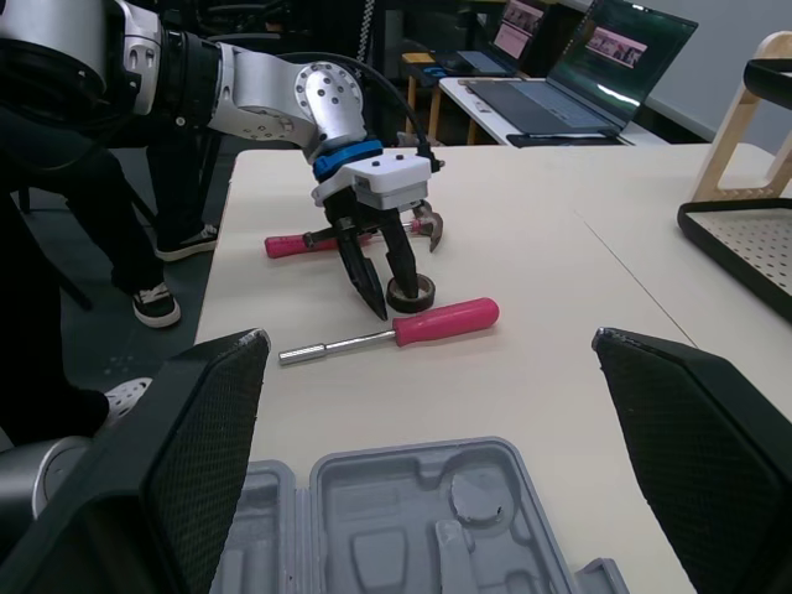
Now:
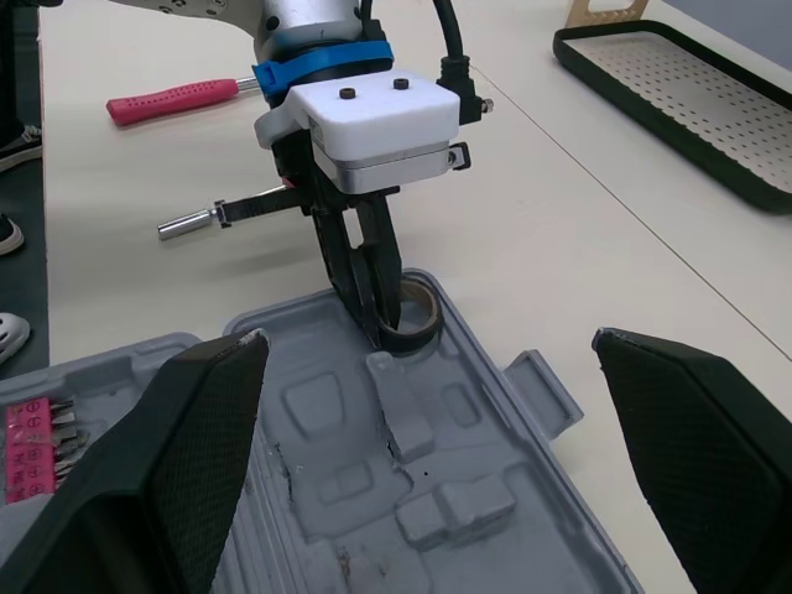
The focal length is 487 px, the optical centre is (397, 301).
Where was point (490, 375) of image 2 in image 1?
[559, 572]
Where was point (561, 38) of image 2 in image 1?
[685, 211]
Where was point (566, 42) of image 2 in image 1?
[689, 215]
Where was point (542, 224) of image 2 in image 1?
hidden
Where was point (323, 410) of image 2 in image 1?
[385, 568]
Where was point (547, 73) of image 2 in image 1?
[668, 242]
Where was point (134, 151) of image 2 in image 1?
[277, 281]
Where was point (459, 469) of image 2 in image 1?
out of view
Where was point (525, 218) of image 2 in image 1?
hidden
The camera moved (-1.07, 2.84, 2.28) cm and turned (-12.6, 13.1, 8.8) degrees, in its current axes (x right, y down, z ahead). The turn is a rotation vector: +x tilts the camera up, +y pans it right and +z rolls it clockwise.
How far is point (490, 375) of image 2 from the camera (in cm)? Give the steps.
Match in image 1: (559, 572)
Lens distortion: small
Without the rotation = (559, 572) rotated by (12.6, -13.1, -8.8) degrees = (460, 420)
Parallax in y = 420 − 375 = 45 px
Pixels from centre = 420 − 301 = 119 px
Depth = (focal length × move down − pixels from centre × move ahead) ÷ parallax = (487 × 2.84 − 119 × 2.28) ÷ 45 = (1383.08 − 271.32) ÷ 45 = 1111.76 ÷ 45 = 24.7 cm
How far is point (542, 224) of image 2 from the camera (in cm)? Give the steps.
Match in image 1: hidden, so can't triangulate
Depth ≈ 35.0 cm
